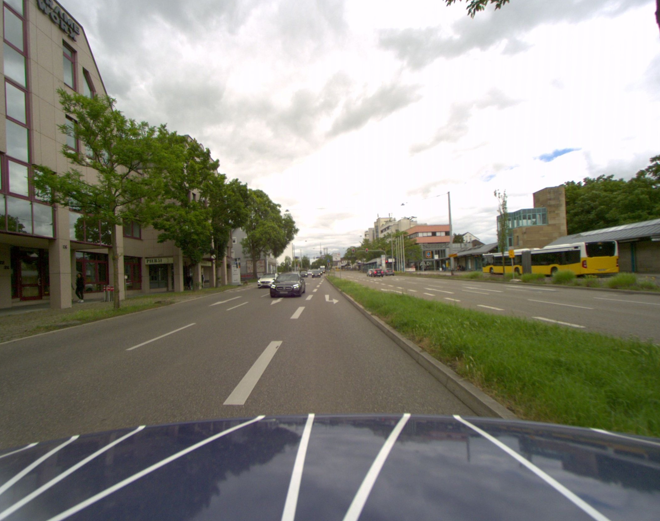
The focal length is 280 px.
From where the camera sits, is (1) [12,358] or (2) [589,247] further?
(2) [589,247]

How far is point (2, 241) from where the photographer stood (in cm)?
1198

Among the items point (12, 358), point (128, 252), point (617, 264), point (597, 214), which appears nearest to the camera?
point (12, 358)

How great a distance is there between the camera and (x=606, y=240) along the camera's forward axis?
27795 millimetres

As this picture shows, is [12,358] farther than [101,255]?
No

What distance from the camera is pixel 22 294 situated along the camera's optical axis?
14460 mm

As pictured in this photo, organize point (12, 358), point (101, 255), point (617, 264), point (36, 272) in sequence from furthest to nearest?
point (617, 264)
point (101, 255)
point (36, 272)
point (12, 358)

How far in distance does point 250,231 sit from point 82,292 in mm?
31044

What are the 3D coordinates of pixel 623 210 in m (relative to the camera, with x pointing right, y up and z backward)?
(45.64, 7.72, -48.21)

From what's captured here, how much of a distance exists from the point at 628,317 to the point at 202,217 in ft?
70.8

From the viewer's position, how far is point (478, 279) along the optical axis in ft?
96.2

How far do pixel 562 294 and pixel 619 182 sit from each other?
6192 cm

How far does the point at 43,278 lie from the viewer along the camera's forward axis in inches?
614

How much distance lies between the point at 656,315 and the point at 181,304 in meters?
19.0

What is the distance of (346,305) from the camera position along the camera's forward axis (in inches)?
517

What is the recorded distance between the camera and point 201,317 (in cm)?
1035

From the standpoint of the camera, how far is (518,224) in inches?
1711

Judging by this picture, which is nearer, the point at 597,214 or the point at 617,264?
the point at 617,264

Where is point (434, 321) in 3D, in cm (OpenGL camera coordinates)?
(247, -150, -699)

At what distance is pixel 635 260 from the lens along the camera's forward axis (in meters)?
27.4

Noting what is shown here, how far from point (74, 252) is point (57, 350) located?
15174mm

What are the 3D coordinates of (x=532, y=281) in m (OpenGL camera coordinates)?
(14.89, -1.63, -22.15)

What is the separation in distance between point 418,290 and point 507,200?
14.3 meters
